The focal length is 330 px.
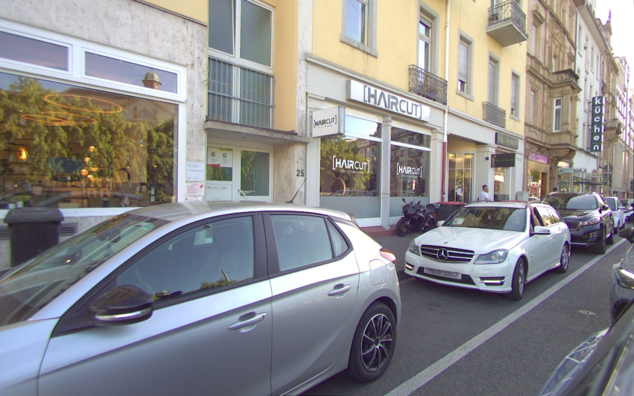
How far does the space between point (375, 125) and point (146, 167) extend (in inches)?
259

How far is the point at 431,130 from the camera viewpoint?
39.4 feet

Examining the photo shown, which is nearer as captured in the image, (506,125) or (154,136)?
(154,136)

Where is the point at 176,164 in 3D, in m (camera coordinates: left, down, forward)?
(2.51, -0.53, 6.04)

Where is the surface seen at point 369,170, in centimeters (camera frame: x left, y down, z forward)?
(-171, -68, 977)

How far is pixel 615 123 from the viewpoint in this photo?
35311mm

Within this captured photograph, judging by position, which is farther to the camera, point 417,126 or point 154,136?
point 417,126

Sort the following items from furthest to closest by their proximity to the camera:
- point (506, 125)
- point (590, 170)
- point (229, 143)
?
point (590, 170), point (506, 125), point (229, 143)

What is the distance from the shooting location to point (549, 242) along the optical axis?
19.0ft

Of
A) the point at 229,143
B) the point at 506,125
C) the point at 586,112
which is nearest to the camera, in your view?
the point at 229,143

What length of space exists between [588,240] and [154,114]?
11535mm

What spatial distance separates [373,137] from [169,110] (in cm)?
570

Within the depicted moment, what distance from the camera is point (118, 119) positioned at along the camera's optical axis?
35.5 feet

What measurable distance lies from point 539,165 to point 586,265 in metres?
14.9

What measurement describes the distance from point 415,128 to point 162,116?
26.2ft

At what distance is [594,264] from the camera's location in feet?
23.8

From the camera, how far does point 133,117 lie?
9.38 metres

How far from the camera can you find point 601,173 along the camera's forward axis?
3086cm

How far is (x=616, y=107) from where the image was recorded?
130 feet

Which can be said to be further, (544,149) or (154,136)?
(544,149)

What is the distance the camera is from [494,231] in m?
5.31

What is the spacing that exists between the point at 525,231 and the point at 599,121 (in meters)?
32.9

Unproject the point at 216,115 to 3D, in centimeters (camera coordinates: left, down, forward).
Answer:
(212, -165, 720)
